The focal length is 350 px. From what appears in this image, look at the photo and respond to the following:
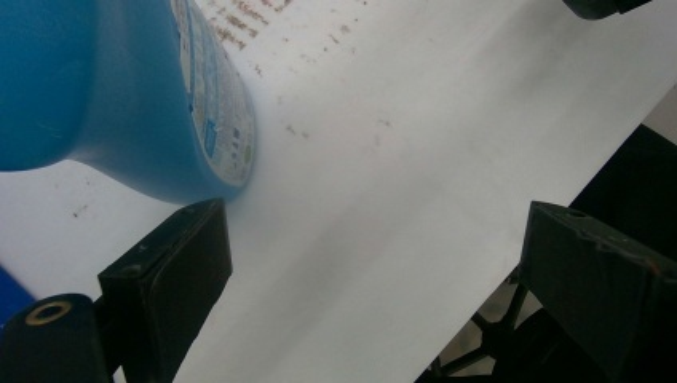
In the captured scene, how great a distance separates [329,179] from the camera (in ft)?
0.728

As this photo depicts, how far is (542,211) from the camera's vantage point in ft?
0.288

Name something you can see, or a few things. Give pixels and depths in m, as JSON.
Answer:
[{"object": "bottle", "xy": [120, 88], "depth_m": 0.083}]

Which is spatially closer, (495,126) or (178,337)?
(178,337)

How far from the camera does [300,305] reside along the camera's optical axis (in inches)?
8.48

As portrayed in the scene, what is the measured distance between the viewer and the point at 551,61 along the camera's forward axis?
0.229m

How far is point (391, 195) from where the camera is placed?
0.222m

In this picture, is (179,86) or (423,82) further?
(423,82)

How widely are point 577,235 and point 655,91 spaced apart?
23.1 cm

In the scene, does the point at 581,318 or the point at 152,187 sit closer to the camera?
the point at 581,318

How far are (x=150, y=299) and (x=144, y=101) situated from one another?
58mm

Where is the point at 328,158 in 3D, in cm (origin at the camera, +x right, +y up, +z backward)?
(-0.7, 2.1, -22.3)

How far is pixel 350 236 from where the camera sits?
21.9 cm

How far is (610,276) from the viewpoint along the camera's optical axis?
6.7 cm

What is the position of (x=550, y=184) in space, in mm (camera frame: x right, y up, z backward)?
(137, 5, -223)

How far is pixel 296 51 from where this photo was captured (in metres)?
0.227

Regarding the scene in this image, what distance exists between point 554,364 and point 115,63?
488 millimetres
